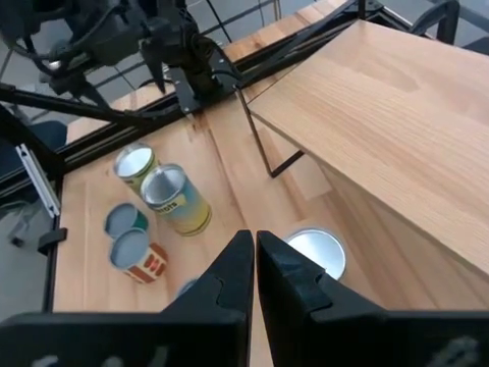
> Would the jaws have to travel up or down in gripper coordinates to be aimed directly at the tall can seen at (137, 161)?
Down.
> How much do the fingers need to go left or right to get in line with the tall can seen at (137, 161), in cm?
14.3 cm to the left.
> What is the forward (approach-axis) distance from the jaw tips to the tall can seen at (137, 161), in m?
0.383 m.
